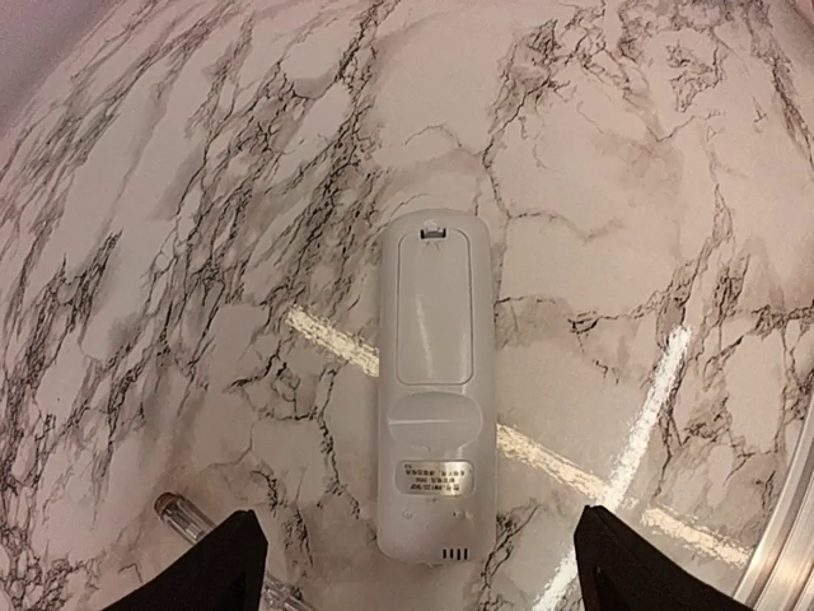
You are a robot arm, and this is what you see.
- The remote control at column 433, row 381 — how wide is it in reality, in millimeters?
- 44 mm wide.
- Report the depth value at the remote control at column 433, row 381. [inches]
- That's 6.2 in.
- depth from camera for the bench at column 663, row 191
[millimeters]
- Its depth is about 184 mm.
